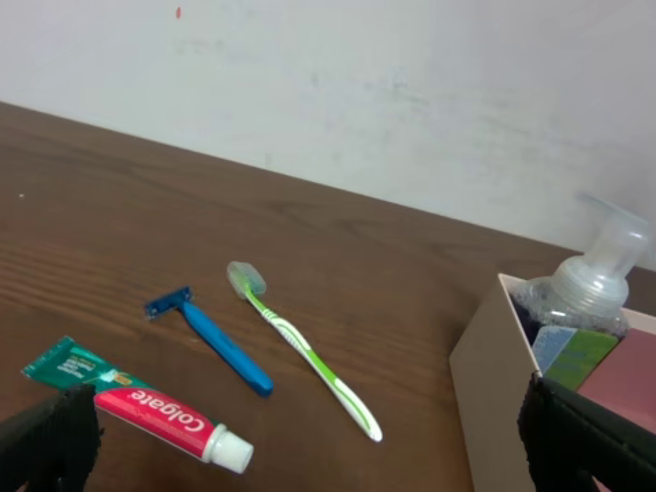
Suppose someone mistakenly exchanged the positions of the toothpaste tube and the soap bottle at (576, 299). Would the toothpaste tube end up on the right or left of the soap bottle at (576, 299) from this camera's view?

right

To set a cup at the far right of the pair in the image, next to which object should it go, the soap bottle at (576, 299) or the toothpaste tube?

the soap bottle

